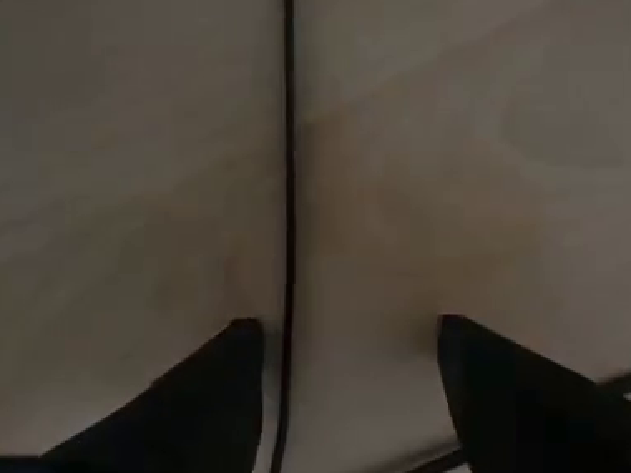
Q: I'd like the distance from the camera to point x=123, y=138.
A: Point x=123, y=138 sits about 0.10 meters away.
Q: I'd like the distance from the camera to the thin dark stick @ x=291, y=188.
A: The thin dark stick @ x=291, y=188 sits about 0.10 meters away.
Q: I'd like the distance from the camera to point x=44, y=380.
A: Point x=44, y=380 sits about 0.11 meters away.
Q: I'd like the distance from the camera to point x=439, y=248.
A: Point x=439, y=248 sits about 0.11 meters away.
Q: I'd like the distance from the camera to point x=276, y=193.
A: Point x=276, y=193 sits about 0.10 meters away.
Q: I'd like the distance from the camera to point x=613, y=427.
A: Point x=613, y=427 sits about 0.06 meters away.
